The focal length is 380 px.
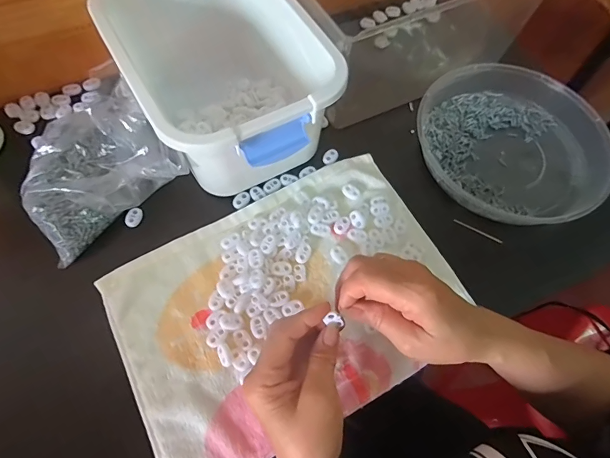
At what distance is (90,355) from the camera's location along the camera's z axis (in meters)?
0.504

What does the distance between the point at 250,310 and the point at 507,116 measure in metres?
0.423

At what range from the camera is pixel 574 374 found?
312 millimetres

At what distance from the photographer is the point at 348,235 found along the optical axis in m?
0.422

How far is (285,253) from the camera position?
407 millimetres

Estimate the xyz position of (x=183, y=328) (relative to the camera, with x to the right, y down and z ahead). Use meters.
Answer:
(-0.118, 0.098, 0.375)

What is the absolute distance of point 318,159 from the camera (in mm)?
474

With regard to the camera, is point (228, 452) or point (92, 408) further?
point (92, 408)

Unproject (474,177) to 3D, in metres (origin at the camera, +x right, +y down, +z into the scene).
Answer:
(0.207, -0.061, 0.468)

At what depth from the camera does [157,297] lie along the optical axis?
388mm

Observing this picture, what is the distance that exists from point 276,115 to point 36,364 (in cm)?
39.5

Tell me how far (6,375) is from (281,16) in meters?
0.488

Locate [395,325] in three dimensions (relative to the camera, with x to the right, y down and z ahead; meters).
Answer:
(0.069, 0.073, 0.286)

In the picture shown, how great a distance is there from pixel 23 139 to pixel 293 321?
0.427 meters

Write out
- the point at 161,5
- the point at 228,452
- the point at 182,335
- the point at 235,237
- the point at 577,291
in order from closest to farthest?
the point at 228,452
the point at 182,335
the point at 235,237
the point at 161,5
the point at 577,291

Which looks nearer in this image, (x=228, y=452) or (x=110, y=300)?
(x=228, y=452)

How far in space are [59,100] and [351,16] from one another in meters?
0.425

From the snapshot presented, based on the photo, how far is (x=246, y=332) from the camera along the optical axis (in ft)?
1.216

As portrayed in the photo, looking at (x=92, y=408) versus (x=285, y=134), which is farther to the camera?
(x=92, y=408)

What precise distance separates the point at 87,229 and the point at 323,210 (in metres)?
0.248

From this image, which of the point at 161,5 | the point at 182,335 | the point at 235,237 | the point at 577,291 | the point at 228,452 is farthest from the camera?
the point at 577,291

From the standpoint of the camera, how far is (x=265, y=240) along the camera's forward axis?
40.7 centimetres

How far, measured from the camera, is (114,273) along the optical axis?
0.398 m
